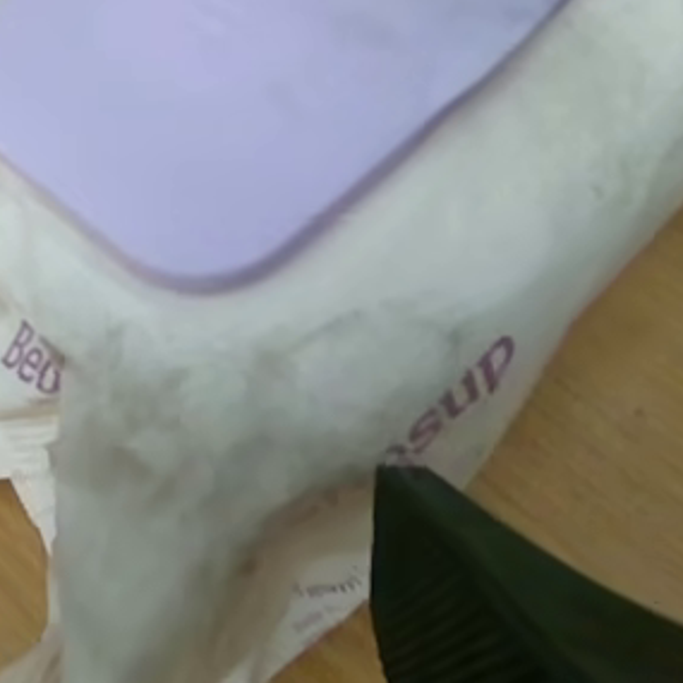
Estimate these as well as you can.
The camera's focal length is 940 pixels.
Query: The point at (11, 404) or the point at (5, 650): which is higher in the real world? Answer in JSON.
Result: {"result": "point at (11, 404)"}
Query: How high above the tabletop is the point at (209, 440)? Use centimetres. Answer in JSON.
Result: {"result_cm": 6.7}
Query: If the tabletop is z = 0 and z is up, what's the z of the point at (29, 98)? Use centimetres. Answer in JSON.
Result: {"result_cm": 7.3}
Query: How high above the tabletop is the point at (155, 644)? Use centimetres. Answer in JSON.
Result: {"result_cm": 5.2}
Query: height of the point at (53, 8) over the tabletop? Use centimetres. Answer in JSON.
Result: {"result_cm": 7.3}
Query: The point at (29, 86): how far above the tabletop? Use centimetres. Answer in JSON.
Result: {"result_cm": 7.3}
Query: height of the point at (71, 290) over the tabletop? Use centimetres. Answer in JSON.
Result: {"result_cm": 6.8}
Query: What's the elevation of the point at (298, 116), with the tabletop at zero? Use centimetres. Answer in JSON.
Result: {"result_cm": 7.4}
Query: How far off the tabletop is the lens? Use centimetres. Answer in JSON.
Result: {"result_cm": 17.6}
